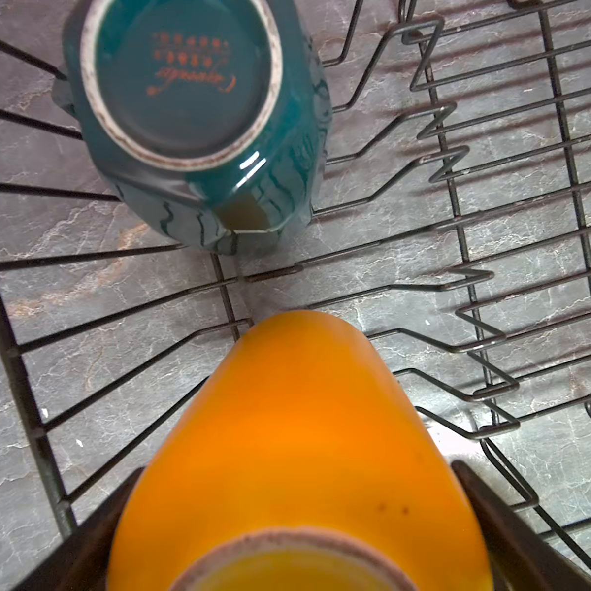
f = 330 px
Q: A graduated filter darkens the photo progressively toward its top edge. Which of the yellow mug @ <299, 487> or the teal mug @ <194, 95> gets darkened more?
A: the teal mug
Q: Looking through the back of a transparency of this image, is the yellow mug @ <299, 487> on the right or left of the teal mug @ <194, 95>?
A: left
Q: After rotating the picture a whole turn, is the yellow mug @ <299, 487> on the left or right of the teal mug @ <194, 95>?
A: right
